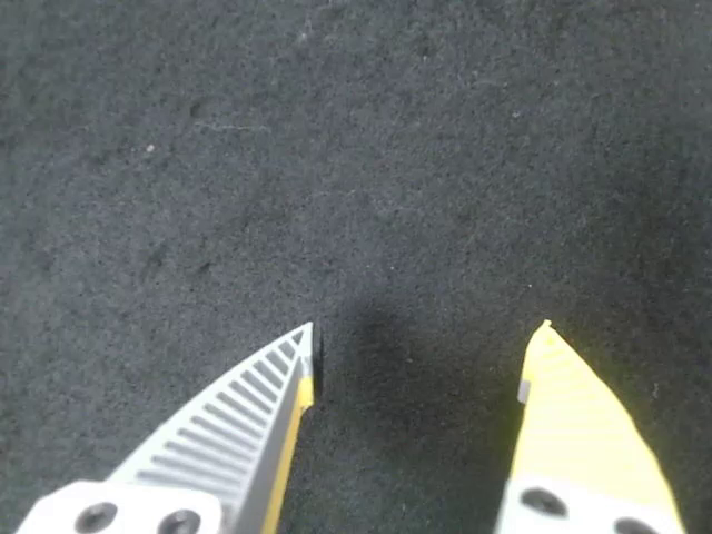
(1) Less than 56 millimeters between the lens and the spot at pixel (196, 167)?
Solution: No.
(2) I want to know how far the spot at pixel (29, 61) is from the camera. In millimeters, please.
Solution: 141 millimeters.
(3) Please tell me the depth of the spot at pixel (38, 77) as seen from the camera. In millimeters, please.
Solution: 141 millimeters.
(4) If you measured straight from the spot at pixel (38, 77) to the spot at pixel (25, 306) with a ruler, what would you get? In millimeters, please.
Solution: 64 millimeters.
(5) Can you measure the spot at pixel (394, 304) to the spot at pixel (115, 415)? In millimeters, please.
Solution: 84 millimeters.
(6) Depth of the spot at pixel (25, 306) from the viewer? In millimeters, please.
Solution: 142 millimeters.
